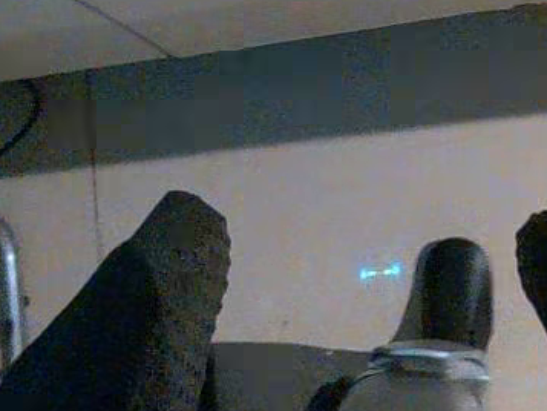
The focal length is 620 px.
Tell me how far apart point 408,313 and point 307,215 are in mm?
145

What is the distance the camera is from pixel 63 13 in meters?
0.475

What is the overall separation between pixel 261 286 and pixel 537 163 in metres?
0.312

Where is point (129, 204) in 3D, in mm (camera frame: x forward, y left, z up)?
(704, 159, 2)

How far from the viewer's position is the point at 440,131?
0.605m

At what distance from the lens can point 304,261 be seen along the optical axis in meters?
0.649

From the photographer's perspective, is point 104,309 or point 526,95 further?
point 526,95

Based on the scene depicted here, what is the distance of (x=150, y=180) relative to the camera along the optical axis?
0.698m

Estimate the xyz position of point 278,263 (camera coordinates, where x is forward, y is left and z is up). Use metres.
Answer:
(0.657, -0.006, -0.060)

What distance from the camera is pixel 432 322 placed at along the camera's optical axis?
23.05 inches

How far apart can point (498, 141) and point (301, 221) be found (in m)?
0.220

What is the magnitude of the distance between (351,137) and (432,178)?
0.095m

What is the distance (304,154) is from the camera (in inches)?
25.48

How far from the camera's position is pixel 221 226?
0.102 m

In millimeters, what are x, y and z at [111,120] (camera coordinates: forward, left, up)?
(711, 183, 98)

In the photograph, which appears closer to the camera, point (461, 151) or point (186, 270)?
point (186, 270)

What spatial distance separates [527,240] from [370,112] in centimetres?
54.2

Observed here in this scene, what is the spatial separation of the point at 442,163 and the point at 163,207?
0.544 m

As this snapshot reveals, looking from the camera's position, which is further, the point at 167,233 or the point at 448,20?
the point at 448,20

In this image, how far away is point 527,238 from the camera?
0.097m

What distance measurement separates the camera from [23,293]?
72.8cm
